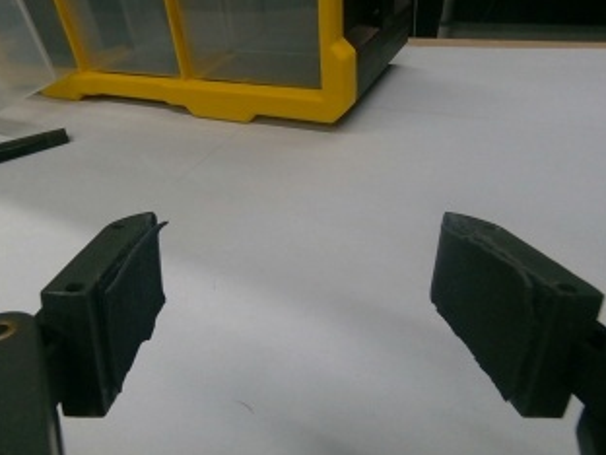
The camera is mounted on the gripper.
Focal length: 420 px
Relative to the camera, point column 72, row 424 sits at a depth of 14 cm.
Judging by eye, point column 210, row 339 is 16 cm from the camera.
Judging by eye, point column 406, row 405 is 14 cm from the camera.
Point column 317, row 341 has a depth from the camera of 16 cm.
Of point column 605, row 430 and point column 18, row 164, the more remote from the camera is point column 18, row 164.
The range from the camera to point column 107, row 352 is 7 cm.
